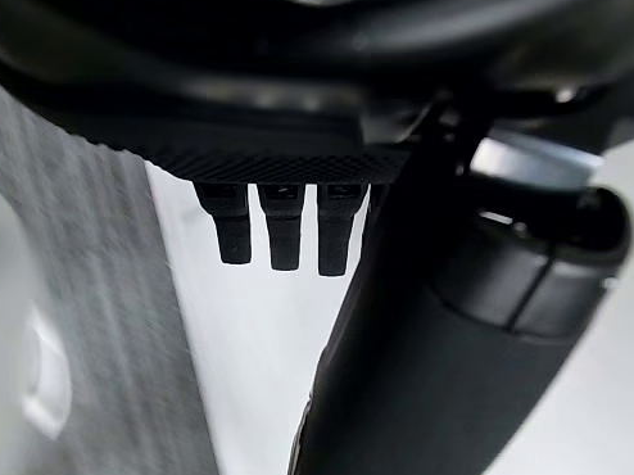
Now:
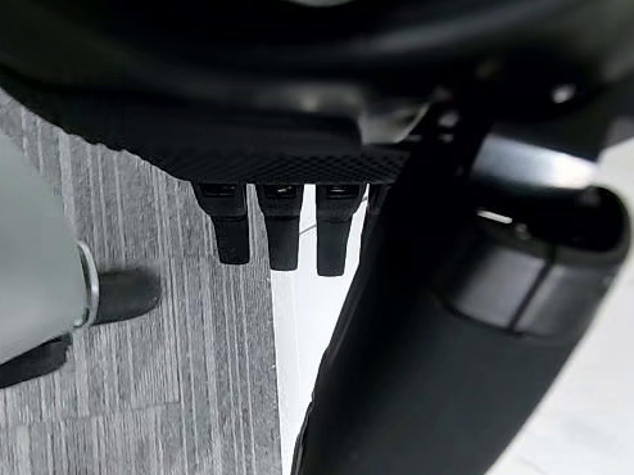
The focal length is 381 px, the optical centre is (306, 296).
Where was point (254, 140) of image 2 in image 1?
on the gripper
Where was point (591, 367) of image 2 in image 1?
hidden
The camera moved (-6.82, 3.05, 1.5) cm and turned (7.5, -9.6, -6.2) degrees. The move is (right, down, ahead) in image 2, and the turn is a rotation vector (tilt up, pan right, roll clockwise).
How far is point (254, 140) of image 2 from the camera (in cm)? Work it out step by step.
In image 1: it moves with the camera, so can't triangulate
Depth ≈ 6.2 cm
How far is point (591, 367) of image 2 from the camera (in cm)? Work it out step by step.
In image 1: hidden, so can't triangulate
Depth ≈ 19.7 cm
